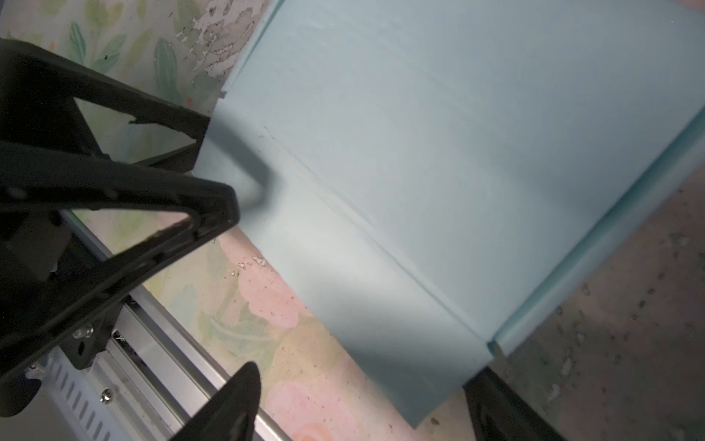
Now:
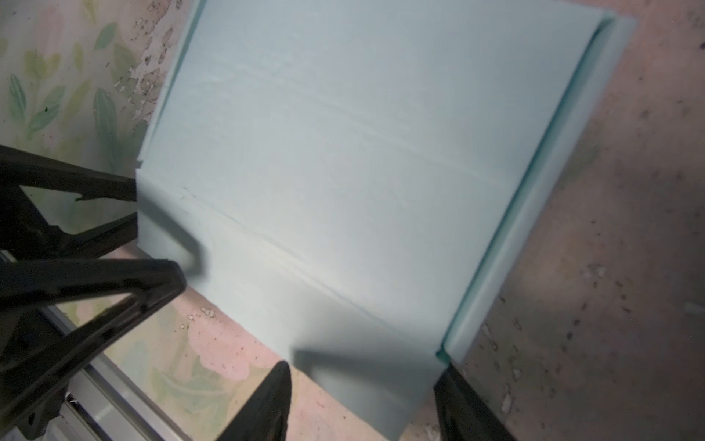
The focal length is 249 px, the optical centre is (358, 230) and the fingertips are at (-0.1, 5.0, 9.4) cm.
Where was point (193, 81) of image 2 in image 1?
[292, 22]
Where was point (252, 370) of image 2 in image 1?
[301, 319]
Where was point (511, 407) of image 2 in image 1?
[572, 369]
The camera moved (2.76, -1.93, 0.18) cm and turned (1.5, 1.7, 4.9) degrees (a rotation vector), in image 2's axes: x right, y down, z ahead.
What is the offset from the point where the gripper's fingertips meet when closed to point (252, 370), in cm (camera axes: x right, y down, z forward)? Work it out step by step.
In image 1: (301, 319)
Lens distortion: small
Corrected for the turn = (301, 319) rotated by (-1.5, -1.7, -4.9) degrees = (301, 332)
Parallax in x = 301 − 252 = 49 px
Pixels from centre = 301 − 358 = -57 px
Depth = (focal length × move right − pixels from centre × move ahead) ÷ parallax = (249 × 2.76 − (-57) × 0.18) ÷ 49 = (687.24 − (-10.26)) ÷ 49 = 697.5 ÷ 49 = 14.2 cm
Right of the camera ≈ -6.1 cm
Down from the camera ≈ 7.5 cm
From the fingertips = (right, down, depth) − fingertips = (-6.1, 7.5, 14.2) − (-0.1, 5.0, 9.4) = (-6.0, 2.5, 4.8) cm
Between the fingers? no
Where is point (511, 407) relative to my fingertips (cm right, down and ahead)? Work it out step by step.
In image 1: (572, 369)
Lens distortion: small
Corrected for the turn = (572, 369) rotated by (-1.5, -1.7, -4.9) degrees = (573, 356)
Parallax in x = 573 − 511 = 62 px
Pixels from centre = 573 − 358 = 215 px
Depth = (focal length × move right − pixels from centre × move ahead) ÷ parallax = (249 × 2.76 − 215 × 0.18) ÷ 62 = (687.24 − 38.7) ÷ 62 = 648.54 ÷ 62 = 10.5 cm
Right of the camera ≈ 6.5 cm
Down from the camera ≈ 7.0 cm
From the fingertips = (right, down, depth) − fingertips = (6.5, 7.0, 10.5) − (-0.1, 5.0, 9.4) = (6.6, 2.0, 1.1) cm
Between the fingers? no
